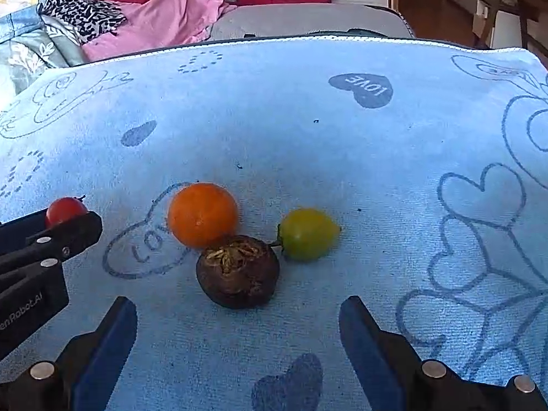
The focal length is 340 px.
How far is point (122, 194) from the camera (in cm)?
24.4
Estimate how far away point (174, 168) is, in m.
0.252
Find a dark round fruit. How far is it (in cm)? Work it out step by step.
Position in the image: (237, 270)
Endpoints: (197, 261), (276, 282)
Apparent size = sqrt((276 - 197)^2 + (282 - 261)^2) = 82 px
True size ≈ 4.0 cm
Distance from the camera = focal length * true size / apparent size = 340 * 4.0 / 82 = 16.6 cm
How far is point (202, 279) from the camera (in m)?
0.166
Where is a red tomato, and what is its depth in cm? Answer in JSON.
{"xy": [65, 208], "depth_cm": 17.4}
